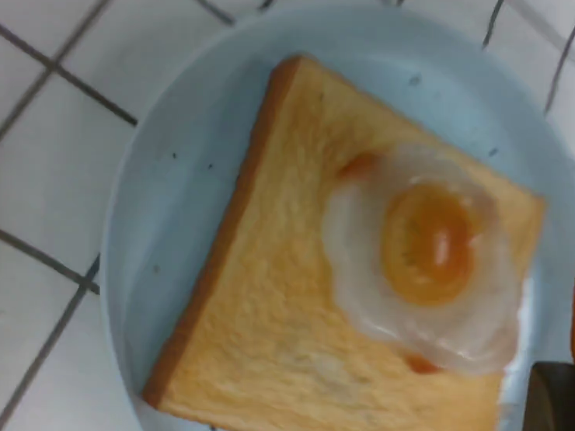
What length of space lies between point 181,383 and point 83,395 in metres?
0.030

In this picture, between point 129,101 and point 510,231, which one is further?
point 510,231

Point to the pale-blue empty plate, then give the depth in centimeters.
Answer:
[181, 186], 22.0 centimeters

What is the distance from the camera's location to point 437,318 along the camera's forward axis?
8.84 inches

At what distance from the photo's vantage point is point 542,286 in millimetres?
274

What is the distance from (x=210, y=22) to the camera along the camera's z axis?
0.776ft

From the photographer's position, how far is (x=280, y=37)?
0.232 meters

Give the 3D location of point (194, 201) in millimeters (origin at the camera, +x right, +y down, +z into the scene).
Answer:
(-29, -4, 221)

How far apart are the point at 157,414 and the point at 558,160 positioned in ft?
0.586

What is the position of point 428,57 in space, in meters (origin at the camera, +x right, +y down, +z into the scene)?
(0.053, -0.060, 0.262)

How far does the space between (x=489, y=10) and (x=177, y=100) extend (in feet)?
0.498

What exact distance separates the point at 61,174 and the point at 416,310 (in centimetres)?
11.4

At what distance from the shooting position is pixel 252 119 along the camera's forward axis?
0.766 feet

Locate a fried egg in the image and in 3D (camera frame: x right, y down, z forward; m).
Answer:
(426, 255), at (0.045, 0.013, 0.223)

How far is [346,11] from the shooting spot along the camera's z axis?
24.1cm

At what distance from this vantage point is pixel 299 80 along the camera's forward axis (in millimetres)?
226

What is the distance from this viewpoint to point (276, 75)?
0.766 feet

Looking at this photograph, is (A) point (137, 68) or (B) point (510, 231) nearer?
(A) point (137, 68)
